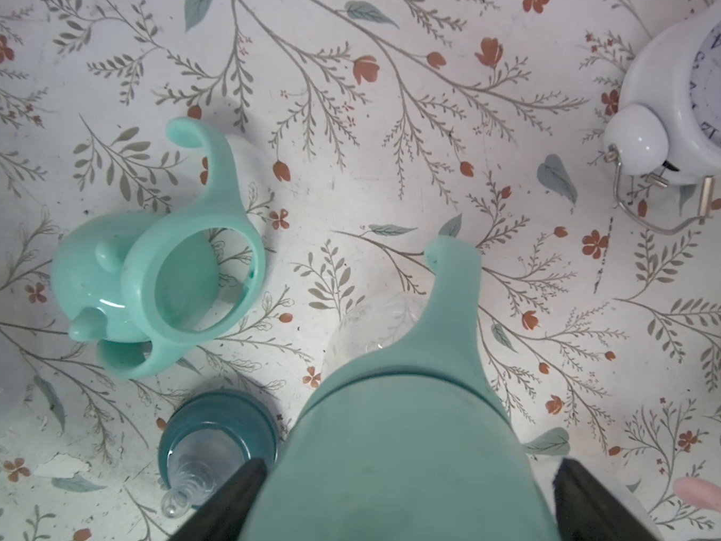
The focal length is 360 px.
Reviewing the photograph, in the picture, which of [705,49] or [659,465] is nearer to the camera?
[705,49]

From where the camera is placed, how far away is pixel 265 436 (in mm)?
222

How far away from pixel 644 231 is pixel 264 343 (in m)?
0.250

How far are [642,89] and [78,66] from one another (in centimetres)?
31.7

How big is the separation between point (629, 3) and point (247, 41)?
22.9 centimetres

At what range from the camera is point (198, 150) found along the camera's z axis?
22.8cm

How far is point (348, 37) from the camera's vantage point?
21.5 cm

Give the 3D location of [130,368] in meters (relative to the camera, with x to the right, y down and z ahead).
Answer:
(-0.122, 0.050, 0.213)

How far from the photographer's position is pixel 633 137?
173mm

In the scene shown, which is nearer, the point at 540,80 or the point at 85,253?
the point at 85,253

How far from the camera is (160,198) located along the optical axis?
9.14 inches

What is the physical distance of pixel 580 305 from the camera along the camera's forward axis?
211 millimetres

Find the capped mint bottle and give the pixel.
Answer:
(399, 518)

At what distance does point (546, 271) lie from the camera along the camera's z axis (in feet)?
0.694

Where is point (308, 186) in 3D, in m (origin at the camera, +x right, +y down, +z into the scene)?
(-0.029, -0.047, 0.223)

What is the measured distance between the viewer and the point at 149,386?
0.241 metres

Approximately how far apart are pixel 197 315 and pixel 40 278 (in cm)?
10.4
